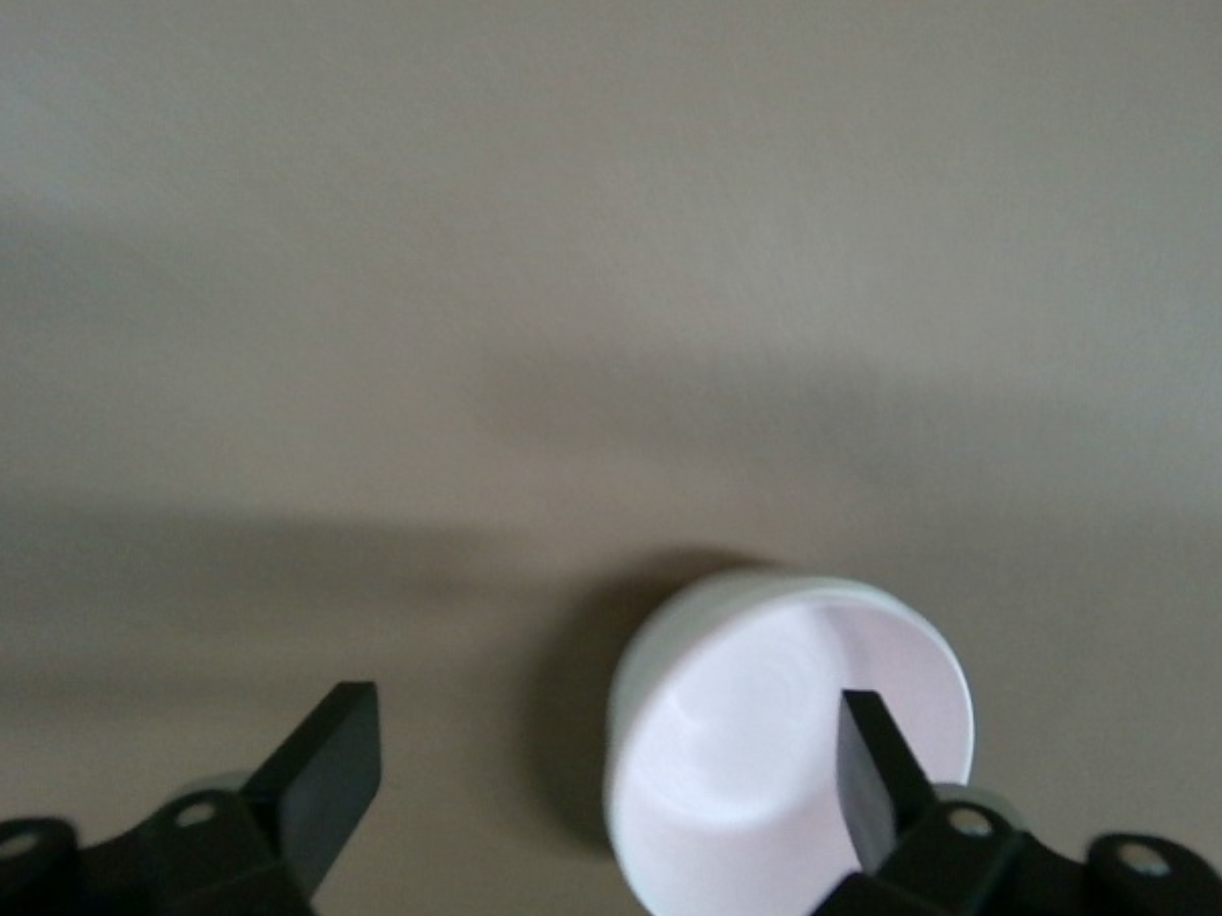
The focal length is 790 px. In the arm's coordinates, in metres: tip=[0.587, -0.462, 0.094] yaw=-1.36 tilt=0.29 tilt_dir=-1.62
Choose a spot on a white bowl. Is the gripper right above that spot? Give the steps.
White bowl: at (723, 708)
Where the gripper would land: (546, 590)
Offset right in the picture ~ 0.057 m
Offset up in the picture ~ -0.045 m
Picture right, in the arm's axes = (cos(yaw), sin(yaw)) = (cos(-1.36), sin(-1.36)) = (0.209, -0.978)
Picture up, in the arm's axes = (-sin(yaw), cos(yaw)) = (0.978, 0.209)
Move = offset right * picture right + offset up * picture up = 0.057 * (0.209, -0.978) + (-0.045) * (0.978, 0.209) = (-0.032, -0.065) m
Goal = tip + move = (0.587, -0.462) + (-0.032, -0.065) = (0.555, -0.527) m
Length of the move = sqrt((-0.032)**2 + (-0.065)**2) = 0.072 m
Lined up (within 0.02 m)? 0.072 >= 0.02, so no
